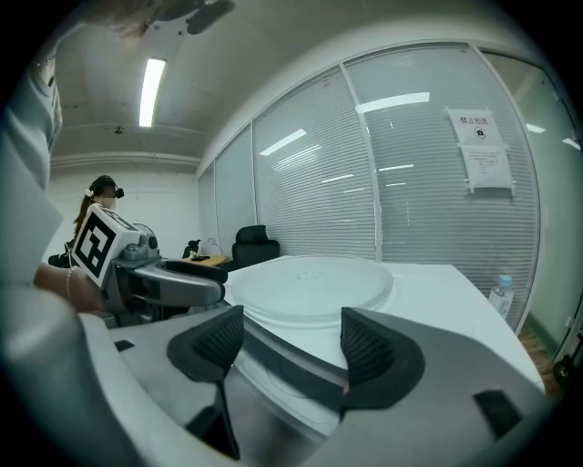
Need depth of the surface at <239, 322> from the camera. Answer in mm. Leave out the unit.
84

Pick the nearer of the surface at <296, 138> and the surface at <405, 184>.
surface at <405, 184>

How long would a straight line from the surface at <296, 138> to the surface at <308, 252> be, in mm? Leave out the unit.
895

